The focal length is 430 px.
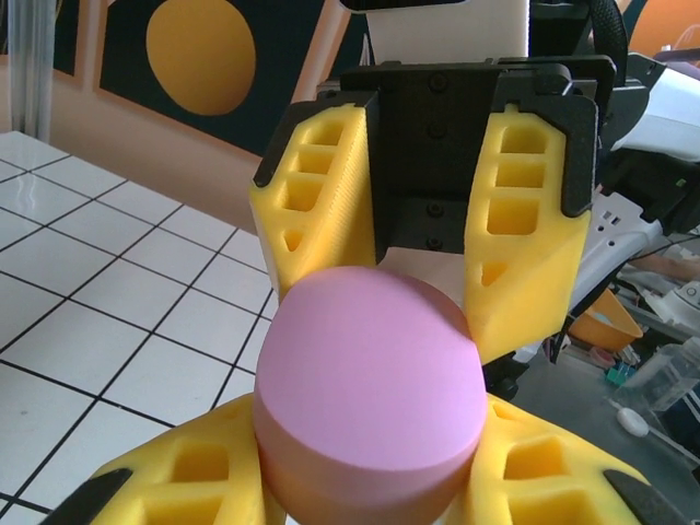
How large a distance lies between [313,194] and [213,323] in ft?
1.52

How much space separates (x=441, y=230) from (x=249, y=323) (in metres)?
0.44

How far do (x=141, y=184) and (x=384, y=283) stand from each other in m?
0.81

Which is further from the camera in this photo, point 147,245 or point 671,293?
point 671,293

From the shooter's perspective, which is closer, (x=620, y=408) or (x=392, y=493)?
(x=392, y=493)

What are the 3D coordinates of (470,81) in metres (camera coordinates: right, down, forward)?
(0.038, -0.056, 0.132)

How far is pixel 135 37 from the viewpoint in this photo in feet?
2.22

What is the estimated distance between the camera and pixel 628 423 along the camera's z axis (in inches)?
28.10

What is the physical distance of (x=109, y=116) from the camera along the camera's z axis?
29.06 inches

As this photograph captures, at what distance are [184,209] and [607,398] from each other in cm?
81.9

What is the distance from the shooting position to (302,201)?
119 mm

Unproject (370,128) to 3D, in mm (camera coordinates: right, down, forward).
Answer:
(7, -43, 138)

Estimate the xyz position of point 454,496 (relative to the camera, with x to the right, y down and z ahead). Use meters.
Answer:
(0.017, 0.037, 0.068)

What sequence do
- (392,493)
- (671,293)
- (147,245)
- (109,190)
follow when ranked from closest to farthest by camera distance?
(392,493), (147,245), (109,190), (671,293)

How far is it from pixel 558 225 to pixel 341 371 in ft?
0.19

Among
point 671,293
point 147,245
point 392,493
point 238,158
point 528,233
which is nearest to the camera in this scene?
point 392,493

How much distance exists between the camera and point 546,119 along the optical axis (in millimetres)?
111

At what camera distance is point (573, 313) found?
790mm

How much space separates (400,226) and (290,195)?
0.06 m

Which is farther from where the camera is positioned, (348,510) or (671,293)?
(671,293)

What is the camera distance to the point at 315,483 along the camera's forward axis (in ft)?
0.20

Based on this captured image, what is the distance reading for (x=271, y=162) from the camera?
123 millimetres

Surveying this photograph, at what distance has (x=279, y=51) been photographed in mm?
666
